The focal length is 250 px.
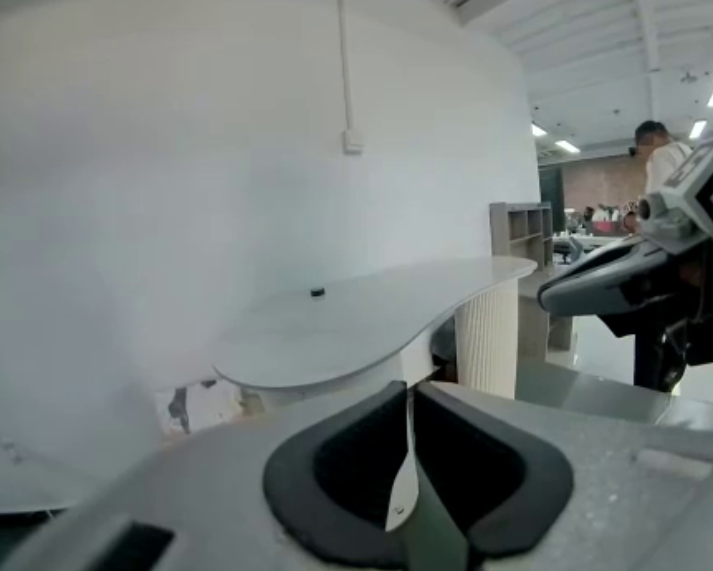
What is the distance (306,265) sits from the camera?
38.69 inches

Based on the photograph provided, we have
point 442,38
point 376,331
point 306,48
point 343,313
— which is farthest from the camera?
point 442,38

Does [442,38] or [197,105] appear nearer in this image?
[197,105]

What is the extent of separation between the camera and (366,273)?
43.85 inches

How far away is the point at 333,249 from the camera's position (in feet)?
3.355

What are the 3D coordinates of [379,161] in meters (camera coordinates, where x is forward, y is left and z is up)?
(1.059, -0.091, 0.568)

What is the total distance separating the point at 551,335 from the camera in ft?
5.823

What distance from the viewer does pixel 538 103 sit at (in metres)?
2.545

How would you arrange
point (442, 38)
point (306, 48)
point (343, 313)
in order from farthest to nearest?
point (442, 38)
point (306, 48)
point (343, 313)

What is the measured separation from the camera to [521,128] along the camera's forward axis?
65.10 inches

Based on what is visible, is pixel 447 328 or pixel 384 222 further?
pixel 447 328

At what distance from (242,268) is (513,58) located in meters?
2.906

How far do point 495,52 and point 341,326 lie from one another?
252.2 cm

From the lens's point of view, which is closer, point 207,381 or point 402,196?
point 207,381

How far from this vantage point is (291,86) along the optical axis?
0.832m

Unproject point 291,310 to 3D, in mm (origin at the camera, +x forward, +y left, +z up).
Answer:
(786, 200, -77)

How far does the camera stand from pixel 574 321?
1684mm

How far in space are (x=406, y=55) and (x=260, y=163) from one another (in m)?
1.020

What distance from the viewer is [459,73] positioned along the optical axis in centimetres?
121.5

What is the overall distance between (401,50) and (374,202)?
908 mm

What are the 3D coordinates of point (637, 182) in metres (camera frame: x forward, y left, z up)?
(2.855, -5.687, 2.051)

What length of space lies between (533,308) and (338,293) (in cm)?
128.6

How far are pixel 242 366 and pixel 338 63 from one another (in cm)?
121.5
